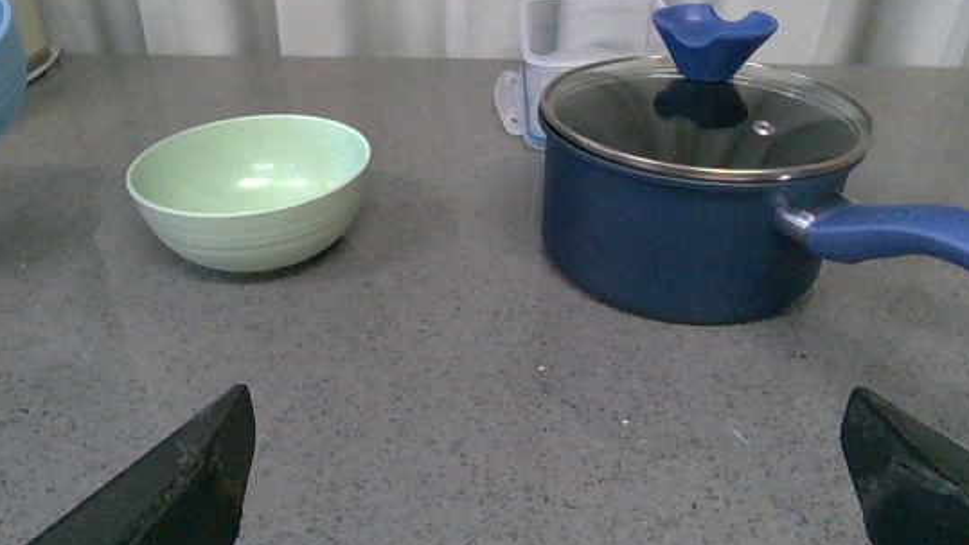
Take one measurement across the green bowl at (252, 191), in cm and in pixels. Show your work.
Actual size ≈ 12.3 cm
Opposite edges: (130, 193), (362, 193)
Size in the image = 362 - 130 = 232 px
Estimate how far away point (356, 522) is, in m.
0.264
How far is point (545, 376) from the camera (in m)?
0.333
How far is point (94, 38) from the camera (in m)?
0.788
